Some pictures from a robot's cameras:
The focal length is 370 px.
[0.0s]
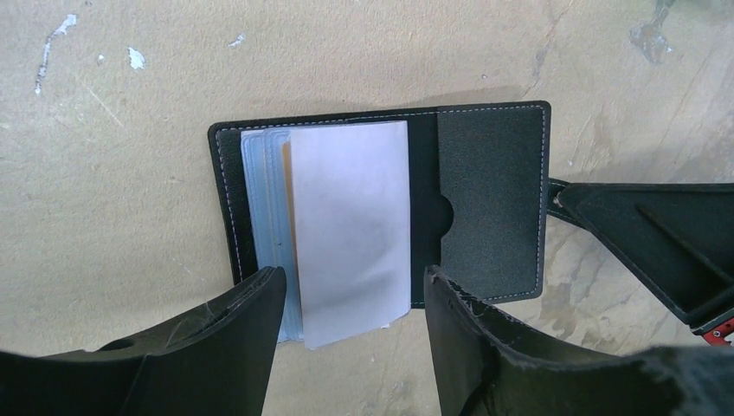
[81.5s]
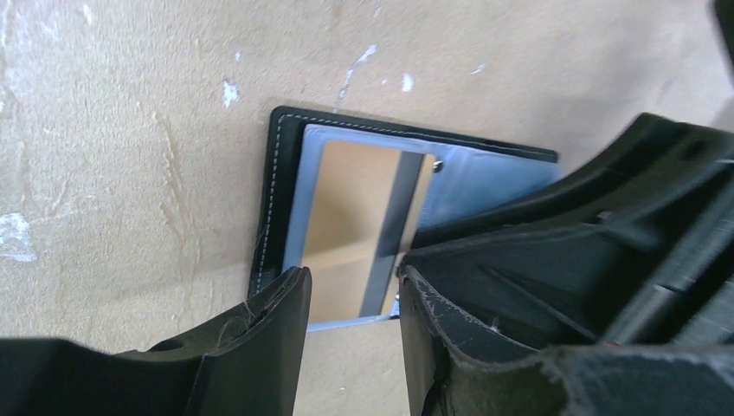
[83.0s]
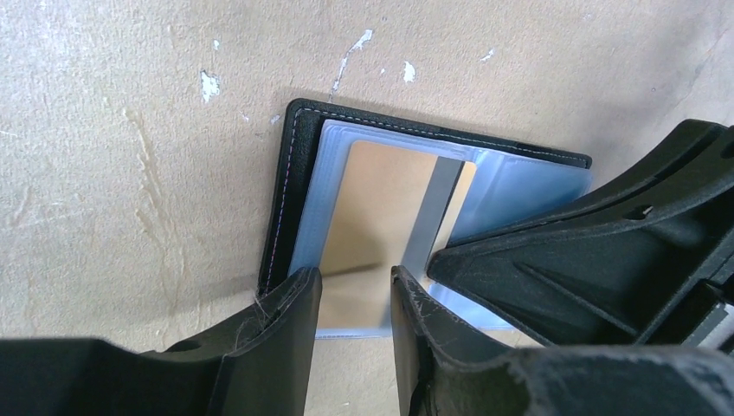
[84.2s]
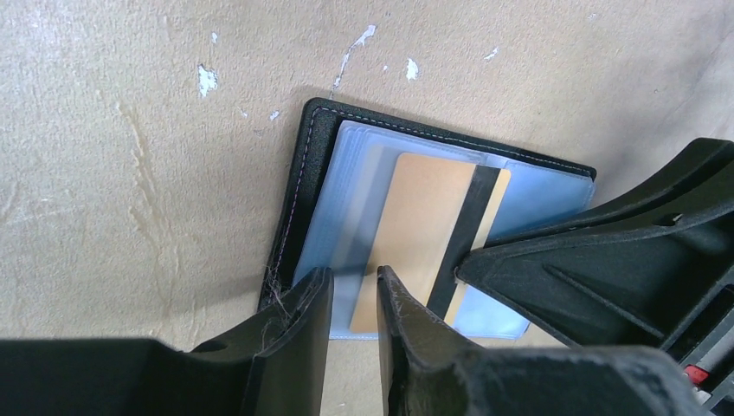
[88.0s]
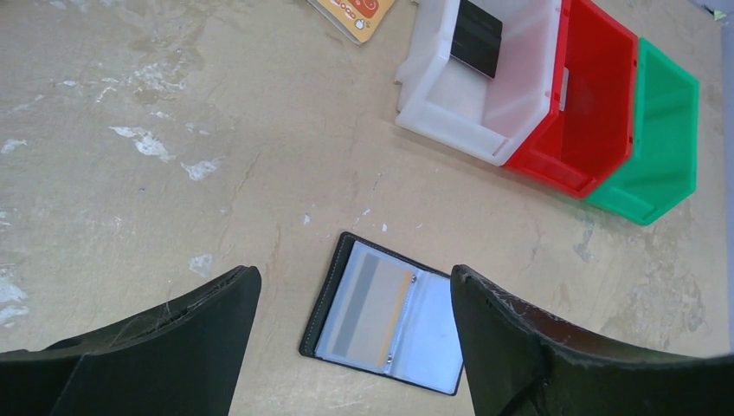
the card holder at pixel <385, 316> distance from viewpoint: 0.318 meters
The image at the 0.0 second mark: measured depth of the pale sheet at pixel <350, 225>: 0.157 meters
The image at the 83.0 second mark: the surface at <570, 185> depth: 0.184 meters
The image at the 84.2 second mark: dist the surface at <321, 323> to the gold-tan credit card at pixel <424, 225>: 0.066 meters
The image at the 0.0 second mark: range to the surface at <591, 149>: 0.224 meters
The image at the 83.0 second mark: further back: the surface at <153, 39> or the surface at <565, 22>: The surface at <565, 22>
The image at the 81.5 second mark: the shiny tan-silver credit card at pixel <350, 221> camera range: 0.164 meters
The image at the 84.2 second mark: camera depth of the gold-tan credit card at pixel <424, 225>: 0.158 meters
